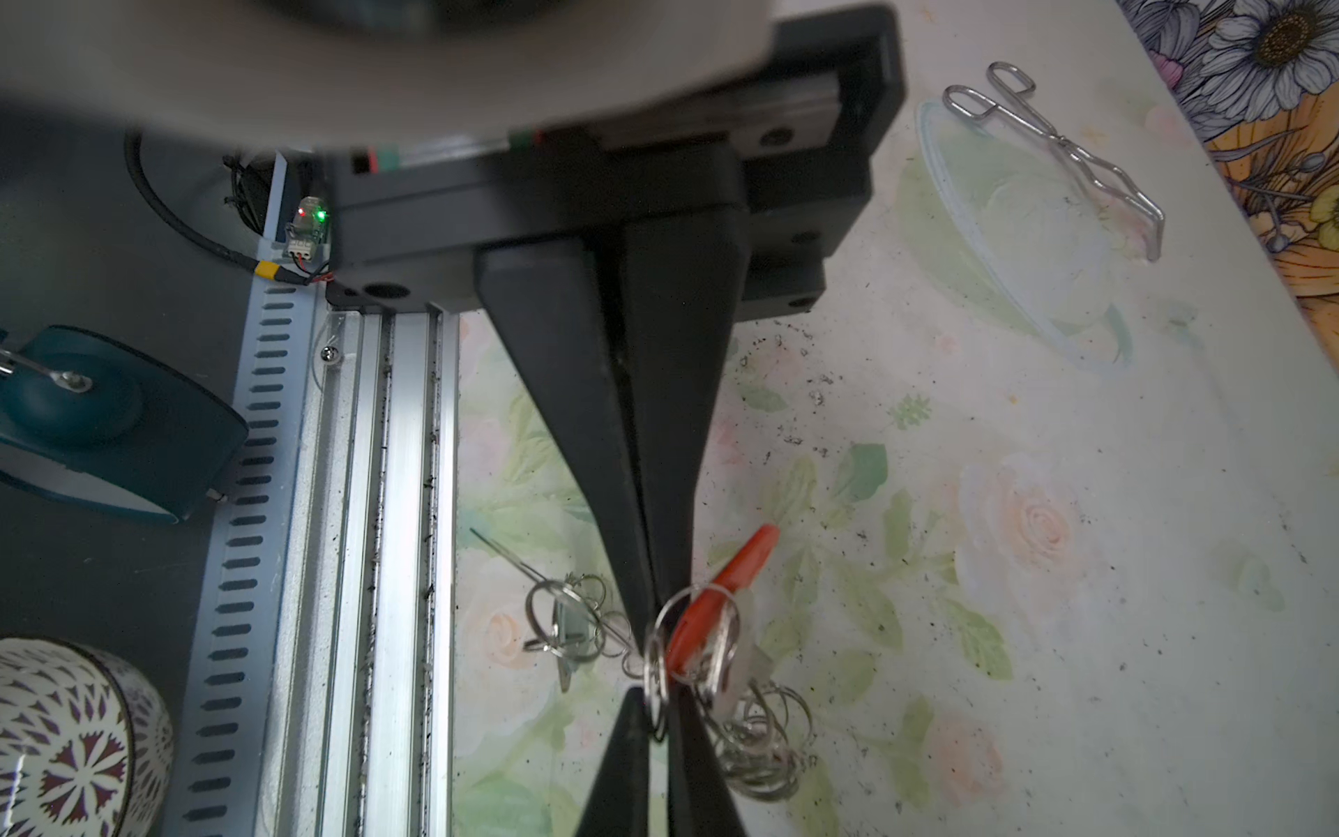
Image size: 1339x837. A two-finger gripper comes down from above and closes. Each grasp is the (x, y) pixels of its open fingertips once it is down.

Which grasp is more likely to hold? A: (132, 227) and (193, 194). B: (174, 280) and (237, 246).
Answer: A

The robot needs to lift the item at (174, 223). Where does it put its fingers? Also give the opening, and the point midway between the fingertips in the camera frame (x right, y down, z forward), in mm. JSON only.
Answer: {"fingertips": [[130, 208], [181, 185]], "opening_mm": 32, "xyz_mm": [-334, -155, 314]}

